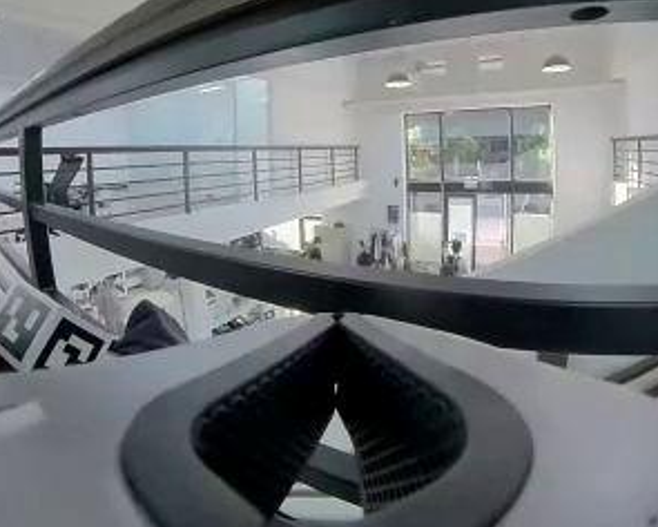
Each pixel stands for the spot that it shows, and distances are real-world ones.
line length pixel [574, 117] to pixel [273, 206]: 5.8 m.
distance camera to pixel [476, 222]: 6.9 m.
pixel [536, 146] distance from lens: 5.8 m.
pixel [531, 184] camera range: 6.1 m.
dist pixel [531, 184] to pixel [460, 54]: 3.0 m.
